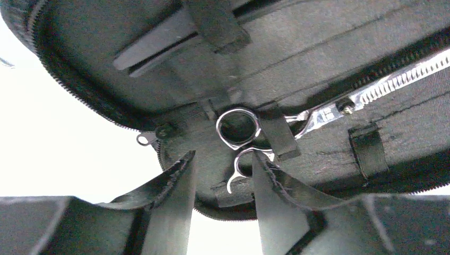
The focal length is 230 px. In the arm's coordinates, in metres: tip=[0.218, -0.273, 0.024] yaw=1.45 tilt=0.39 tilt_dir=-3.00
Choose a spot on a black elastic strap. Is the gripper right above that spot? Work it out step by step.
Black elastic strap: pixel (278, 135)
Spot straight below the gripper: (225, 149)
Error right in the picture ≈ 0.033 m
Error up in the picture ≈ 0.015 m
Picture right, in the arm's axes = (cos(yaw), sin(yaw)) = (cos(1.45), sin(1.45)) = (0.121, 0.993)
Picture up, in the arm's axes = (-sin(yaw), cos(yaw)) = (-0.993, 0.121)
Move = error right · picture right + error up · picture up = 0.033 · (0.121, 0.993) + 0.015 · (-0.993, 0.121) = (-0.011, 0.035) m
Target = tip + move = (0.218, -0.273) + (-0.011, 0.035) = (0.207, -0.238) m
Length of the move = √((-0.011)² + 0.035²) = 0.037 m
Lined up (within 0.02 m)? 0.037 ≥ 0.02, so no
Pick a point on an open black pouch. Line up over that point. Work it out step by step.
Open black pouch: pixel (329, 48)
Spot straight below the gripper: (225, 149)
Error right in the picture ≈ 0.055 m
Error up in the picture ≈ 0.067 m
Picture right, in the arm's axes = (cos(yaw), sin(yaw)) = (cos(1.45), sin(1.45)) = (0.121, 0.993)
Picture up, in the arm's axes = (-sin(yaw), cos(yaw)) = (-0.993, 0.121)
Move = error right · picture right + error up · picture up = 0.055 · (0.121, 0.993) + 0.067 · (-0.993, 0.121) = (-0.060, 0.063) m
Target = tip + move = (0.218, -0.273) + (-0.060, 0.063) = (0.158, -0.210) m
Length of the move = √((-0.060)² + 0.063²) = 0.087 m
Lined up already (within 0.02 m)? 0.087 ≥ 0.02, so no
